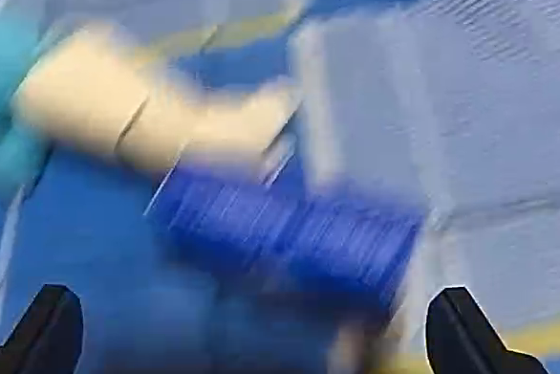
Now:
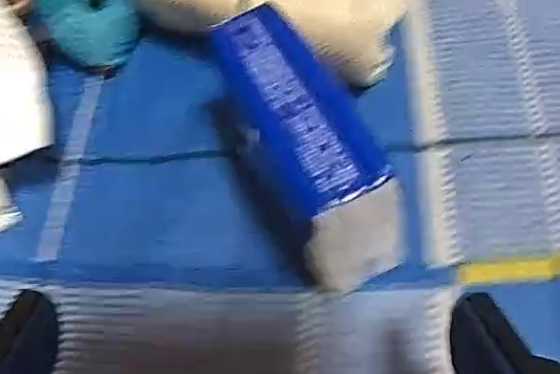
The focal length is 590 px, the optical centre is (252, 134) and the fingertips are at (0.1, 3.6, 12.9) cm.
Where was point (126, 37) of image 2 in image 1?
[34, 159]
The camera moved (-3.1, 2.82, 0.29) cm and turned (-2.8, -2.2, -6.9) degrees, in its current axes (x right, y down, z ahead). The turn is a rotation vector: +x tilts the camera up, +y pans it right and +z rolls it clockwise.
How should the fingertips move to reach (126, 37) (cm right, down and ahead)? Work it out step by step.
Same point in image 1: (34, 159)
Lens distortion: small
Corrected for the turn = (34, 159) rotated by (2.8, 2.2, 6.9) degrees = (60, 105)
Parallax in y = 105 - 37 = 68 px
Pixels from centre = 105 - 134 = -29 px
Depth = (focal length * move down - pixels from centre * move ahead) / parallax = (590 * 2.82 - (-29) * 0.29) / 68 = (1663.8 - (-8.41)) / 68 = 1672.21 / 68 = 24.6 cm
Right of the camera: about -5.4 cm
Down from the camera: about -4.1 cm
From the fingertips = (right, down, depth) - fingertips = (-5.4, -4.1, 24.6) - (0.1, 3.6, 12.9) = (-5.5, -7.7, 11.7) cm
Between the fingers? no
